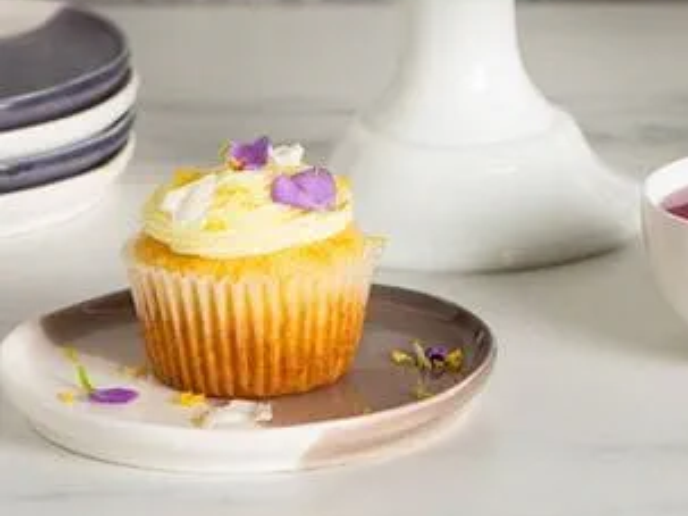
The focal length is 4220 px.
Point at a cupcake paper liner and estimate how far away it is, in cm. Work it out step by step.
Pixel: (253, 328)
Edge pixels: (144, 333), (362, 321)
Size in pixels = √((362 - 144)² + (333 - 321)²) = 218 px
True size ≈ 6.1 cm
Distance from the camera = focal length · true size / size in pixels = 4220 · 6.1 / 218 = 118.1 cm
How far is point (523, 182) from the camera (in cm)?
132.9
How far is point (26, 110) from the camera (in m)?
1.345
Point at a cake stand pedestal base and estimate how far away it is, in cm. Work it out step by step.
Pixel: (477, 153)
Edge pixels: (403, 1), (561, 262)
Size in pixels = √((561 - 403)² + (262 - 1)²) = 305 px
True size ≈ 9.7 cm
Distance from the camera = focal length · true size / size in pixels = 4220 · 9.7 / 305 = 134.2 cm
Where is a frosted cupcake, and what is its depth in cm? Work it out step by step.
Pixel: (250, 276)
Edge pixels: (219, 396), (287, 146)
Size in pixels = √((287 - 219)² + (396 - 146)²) = 259 px
True size ≈ 7.3 cm
Distance from the camera = focal length · true size / size in pixels = 4220 · 7.3 / 259 = 118.9 cm
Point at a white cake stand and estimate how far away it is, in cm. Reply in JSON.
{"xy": [462, 23], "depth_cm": 133.8}
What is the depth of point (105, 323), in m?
1.238
